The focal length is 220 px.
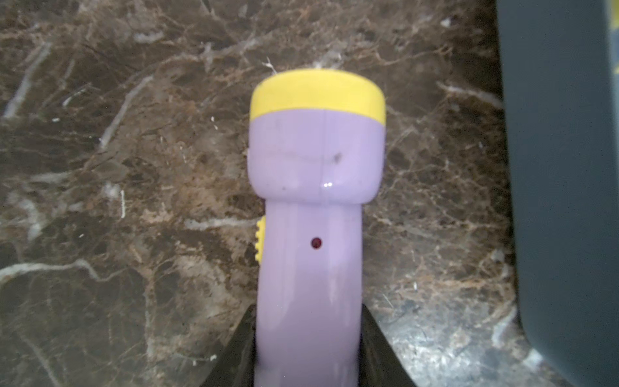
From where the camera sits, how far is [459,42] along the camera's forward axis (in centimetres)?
10.0

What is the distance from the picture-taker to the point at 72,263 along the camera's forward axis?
0.105 metres

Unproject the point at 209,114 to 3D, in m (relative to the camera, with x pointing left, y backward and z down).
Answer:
(0.048, -0.104, -0.035)

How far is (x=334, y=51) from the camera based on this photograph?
103 mm

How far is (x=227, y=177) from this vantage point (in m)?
0.103

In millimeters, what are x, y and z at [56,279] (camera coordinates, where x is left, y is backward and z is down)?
(124, -105, 39)

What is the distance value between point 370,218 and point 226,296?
0.074 m

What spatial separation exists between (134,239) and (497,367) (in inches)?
6.77

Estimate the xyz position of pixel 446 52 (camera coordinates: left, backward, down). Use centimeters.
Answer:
(-6.2, -10.0, -6.0)

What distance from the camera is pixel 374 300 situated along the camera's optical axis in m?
0.098

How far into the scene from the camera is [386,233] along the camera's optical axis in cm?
9.9

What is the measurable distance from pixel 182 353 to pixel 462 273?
5.18 inches

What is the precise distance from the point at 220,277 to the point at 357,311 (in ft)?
0.218

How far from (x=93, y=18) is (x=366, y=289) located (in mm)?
181

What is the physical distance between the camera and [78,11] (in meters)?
0.108

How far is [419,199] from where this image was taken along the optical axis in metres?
0.099

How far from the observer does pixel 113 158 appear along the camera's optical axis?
0.105 m
